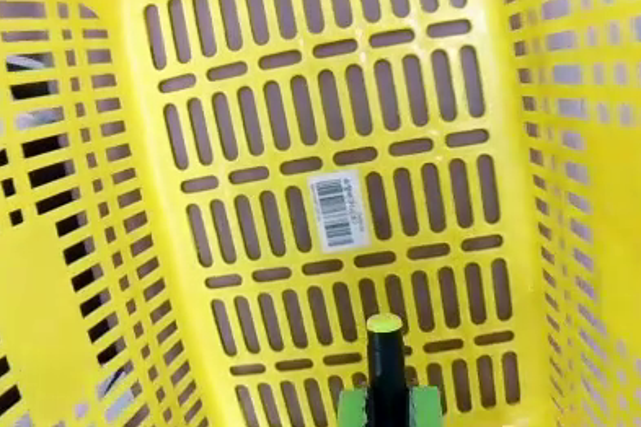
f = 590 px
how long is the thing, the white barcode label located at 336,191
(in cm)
3.9 centimeters
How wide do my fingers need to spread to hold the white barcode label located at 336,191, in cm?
2.3 centimeters
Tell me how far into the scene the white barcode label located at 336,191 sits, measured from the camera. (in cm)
29.1 centimeters
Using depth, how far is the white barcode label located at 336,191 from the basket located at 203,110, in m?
0.080 meters
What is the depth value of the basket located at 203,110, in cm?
28.5 centimeters
